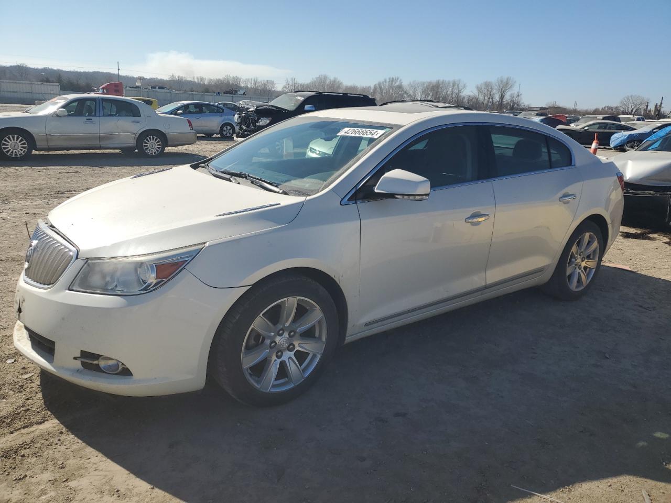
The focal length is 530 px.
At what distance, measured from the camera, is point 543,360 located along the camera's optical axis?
3.92 meters

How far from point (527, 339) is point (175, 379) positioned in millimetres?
2771

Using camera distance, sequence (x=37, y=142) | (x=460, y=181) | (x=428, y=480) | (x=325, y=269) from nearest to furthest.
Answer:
(x=428, y=480) → (x=325, y=269) → (x=460, y=181) → (x=37, y=142)

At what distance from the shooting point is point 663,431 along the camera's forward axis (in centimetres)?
310

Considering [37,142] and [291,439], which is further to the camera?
[37,142]

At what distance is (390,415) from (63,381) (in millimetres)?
2005

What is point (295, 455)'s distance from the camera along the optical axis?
9.00 ft

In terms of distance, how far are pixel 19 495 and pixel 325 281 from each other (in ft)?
6.00

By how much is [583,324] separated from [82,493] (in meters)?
3.94

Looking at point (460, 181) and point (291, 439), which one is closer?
point (291, 439)

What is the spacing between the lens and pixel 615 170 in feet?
16.7

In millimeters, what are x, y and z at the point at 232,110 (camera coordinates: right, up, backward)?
(-4312, 5892, -22359)

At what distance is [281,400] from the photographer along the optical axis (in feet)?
10.2

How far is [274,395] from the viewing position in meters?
3.09

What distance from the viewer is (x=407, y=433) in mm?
2973

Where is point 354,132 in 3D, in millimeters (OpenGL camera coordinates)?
(134, 862, -3859)

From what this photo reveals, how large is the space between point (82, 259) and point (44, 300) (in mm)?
301

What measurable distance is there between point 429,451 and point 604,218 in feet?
10.7

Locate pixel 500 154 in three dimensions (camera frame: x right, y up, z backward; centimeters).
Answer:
(129, 76, -418)

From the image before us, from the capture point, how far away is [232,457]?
8.88ft

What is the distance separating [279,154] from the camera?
4008 mm

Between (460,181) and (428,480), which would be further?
(460,181)

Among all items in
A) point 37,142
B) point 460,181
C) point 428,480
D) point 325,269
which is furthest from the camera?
point 37,142
